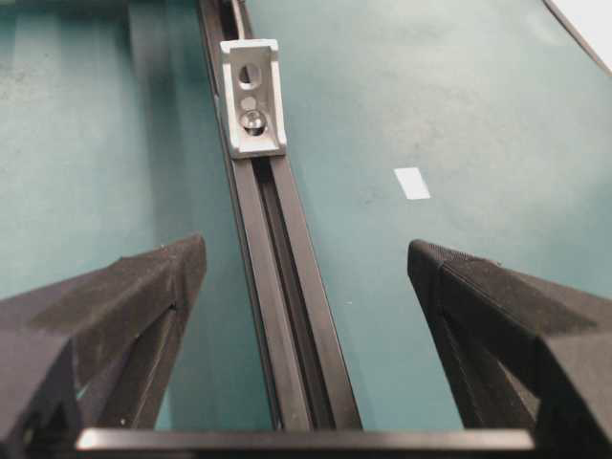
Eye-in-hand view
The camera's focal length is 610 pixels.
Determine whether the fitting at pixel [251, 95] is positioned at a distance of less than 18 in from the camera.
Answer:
yes
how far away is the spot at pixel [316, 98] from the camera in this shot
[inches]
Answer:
11.1 in
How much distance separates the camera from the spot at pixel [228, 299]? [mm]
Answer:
207 mm
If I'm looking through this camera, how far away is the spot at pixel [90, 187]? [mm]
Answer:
233 mm
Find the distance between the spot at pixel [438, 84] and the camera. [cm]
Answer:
29.9 cm
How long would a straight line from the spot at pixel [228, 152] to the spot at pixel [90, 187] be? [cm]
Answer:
6.0 cm
